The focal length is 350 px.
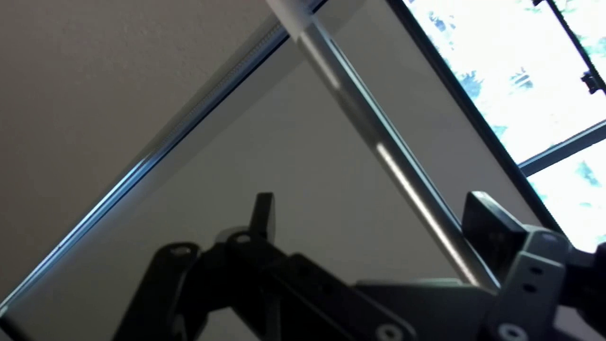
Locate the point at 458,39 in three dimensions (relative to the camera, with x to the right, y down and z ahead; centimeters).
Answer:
(24.2, -20.9, 55.0)

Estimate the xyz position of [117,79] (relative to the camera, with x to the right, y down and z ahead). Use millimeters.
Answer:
(-293, -144, 542)

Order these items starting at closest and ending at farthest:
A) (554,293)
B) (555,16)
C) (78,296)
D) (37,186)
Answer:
(554,293) → (555,16) → (37,186) → (78,296)

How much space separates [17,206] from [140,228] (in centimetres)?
24.3

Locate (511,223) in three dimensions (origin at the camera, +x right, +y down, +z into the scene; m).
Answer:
(0.076, 0.019, 0.128)

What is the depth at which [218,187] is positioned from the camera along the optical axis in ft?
2.181

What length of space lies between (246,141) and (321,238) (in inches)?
8.78

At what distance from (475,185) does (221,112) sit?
425mm

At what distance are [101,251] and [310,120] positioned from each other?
0.644 meters

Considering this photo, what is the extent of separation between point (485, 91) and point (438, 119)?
14.2 cm

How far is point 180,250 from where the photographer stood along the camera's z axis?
0.347ft

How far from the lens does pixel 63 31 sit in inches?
20.98

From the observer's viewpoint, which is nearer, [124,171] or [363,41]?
[363,41]

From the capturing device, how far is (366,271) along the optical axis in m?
0.632

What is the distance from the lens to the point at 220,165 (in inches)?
25.36

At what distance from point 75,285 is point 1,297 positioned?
15.7 cm

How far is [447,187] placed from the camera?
527mm

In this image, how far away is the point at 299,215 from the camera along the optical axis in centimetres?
63.3

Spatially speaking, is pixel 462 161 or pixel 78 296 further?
pixel 78 296

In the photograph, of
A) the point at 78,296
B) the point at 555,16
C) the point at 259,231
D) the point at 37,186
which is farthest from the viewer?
the point at 78,296

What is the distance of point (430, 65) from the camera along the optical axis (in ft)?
1.548

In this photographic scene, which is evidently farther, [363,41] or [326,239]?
[326,239]

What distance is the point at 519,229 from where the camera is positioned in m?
0.126
